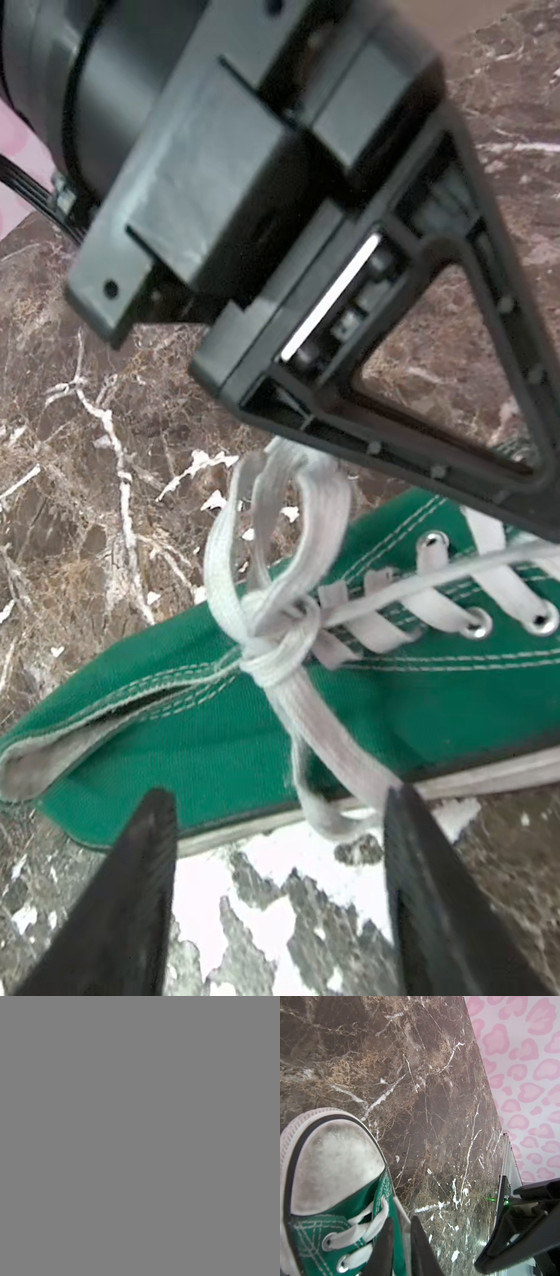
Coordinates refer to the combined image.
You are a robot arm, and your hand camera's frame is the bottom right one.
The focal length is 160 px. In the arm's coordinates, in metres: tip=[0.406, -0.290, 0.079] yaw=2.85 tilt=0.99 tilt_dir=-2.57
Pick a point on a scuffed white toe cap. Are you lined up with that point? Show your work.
Scuffed white toe cap: at (333, 1165)
Where the gripper would land if lowered straight down: (373, 1218)
Gap right in the picture ≈ -0.032 m
Gap up in the picture ≈ 0.034 m
Picture right, in the arm's axes = (cos(yaw), sin(yaw)) = (cos(2.85), sin(2.85)) = (-0.958, 0.287)
Picture up, in the arm's axes = (-sin(yaw), cos(yaw)) = (-0.287, -0.958)
Move = gap right × picture right + gap up × picture up = -0.032 × (-0.958, 0.287) + 0.034 × (-0.287, -0.958) = (0.021, -0.042) m
Goal = tip + move = (0.406, -0.290) + (0.021, -0.042) = (0.427, -0.332) m
Length of the move = √(0.021² + (-0.042)²) = 0.047 m
Lined up (within 0.02 m)? 0.047 ≥ 0.02, so no
